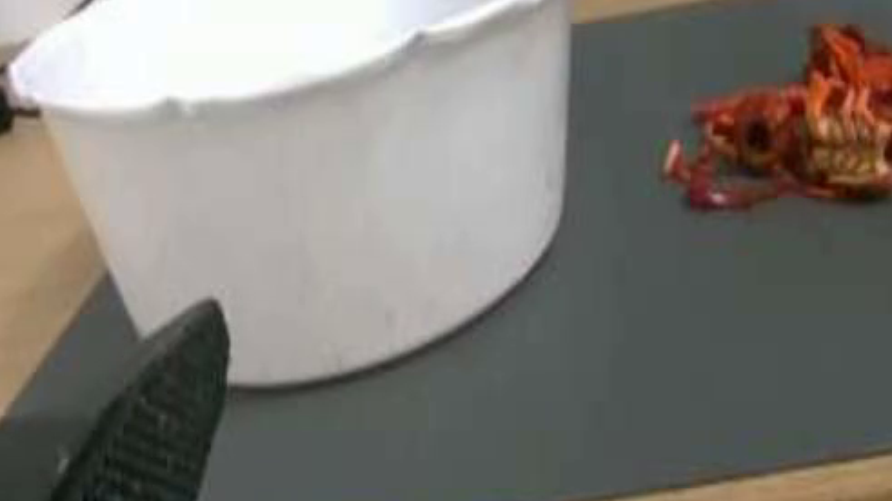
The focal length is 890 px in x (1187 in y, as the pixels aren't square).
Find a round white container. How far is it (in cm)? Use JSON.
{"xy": [318, 122], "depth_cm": 27.2}
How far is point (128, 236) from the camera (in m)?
0.30
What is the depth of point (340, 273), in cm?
29.2
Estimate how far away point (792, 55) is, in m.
0.49
